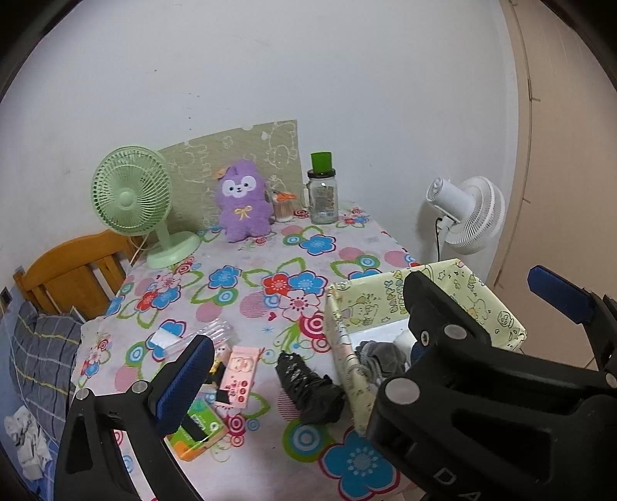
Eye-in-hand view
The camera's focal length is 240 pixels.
Estimate the extra distance from the camera to the surface at (306,202) compared with the surface at (273,275). [m] Reply in plain English. Answer: The surface at (306,202) sits 0.275m further back.
depth from camera for the surface at (476,109)
[m] Reply in plain English. Answer: I'd say 0.625m.
Is it the surface at (255,299) or the surface at (185,175) that's closer to the camera? Reply in plain English. Answer: The surface at (255,299), by the look of it.
Between the surface at (476,109) and the surface at (219,407), what's the distance? [m] Reply in plain English. Answer: The distance is about 1.210m.
What's the z-distance of the surface at (496,315) from the camera? [m] Reply in plain English. Answer: Somewhere near 0.217m.
What is the Euclidean distance between the surface at (496,315) and the surface at (255,299)? [m] Reply in plain English. Answer: My estimate is 0.376m.
